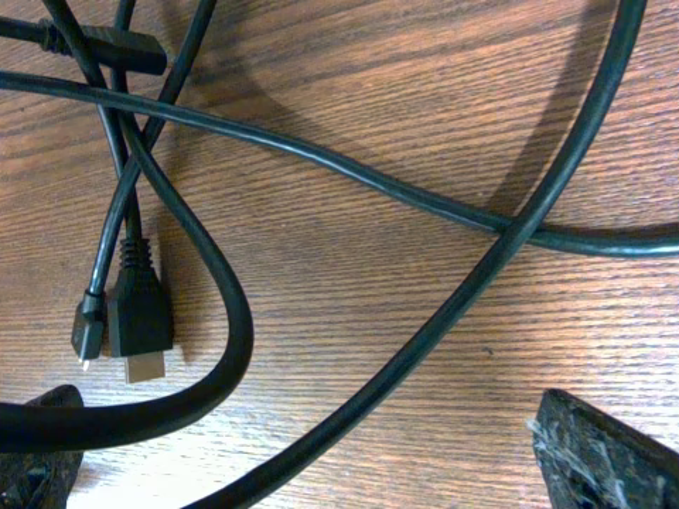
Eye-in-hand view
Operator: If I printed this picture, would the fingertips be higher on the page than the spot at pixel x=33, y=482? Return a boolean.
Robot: True
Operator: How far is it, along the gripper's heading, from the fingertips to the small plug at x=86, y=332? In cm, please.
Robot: 7.6 cm
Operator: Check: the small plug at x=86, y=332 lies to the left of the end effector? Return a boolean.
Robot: True
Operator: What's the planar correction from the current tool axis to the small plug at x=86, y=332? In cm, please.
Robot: Left 8.8 cm / down 3.1 cm
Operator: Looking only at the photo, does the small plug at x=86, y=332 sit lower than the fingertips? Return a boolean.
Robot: False
